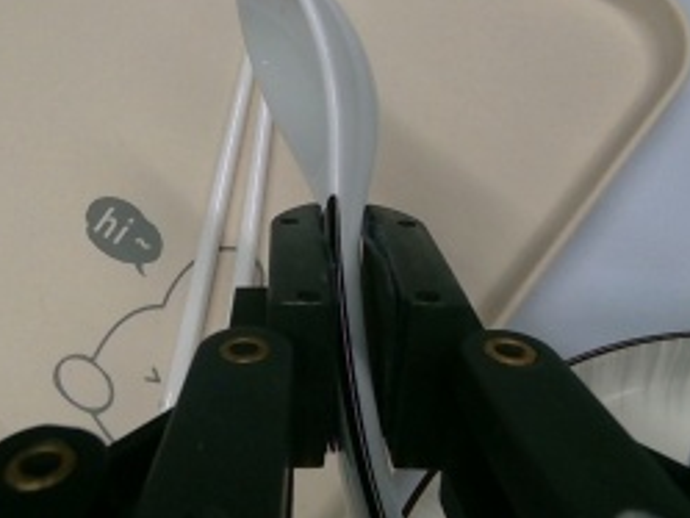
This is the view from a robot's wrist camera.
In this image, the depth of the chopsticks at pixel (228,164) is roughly 202 mm.
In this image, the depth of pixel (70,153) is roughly 206 mm.
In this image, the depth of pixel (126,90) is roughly 214 mm.
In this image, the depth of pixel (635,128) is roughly 198 mm.
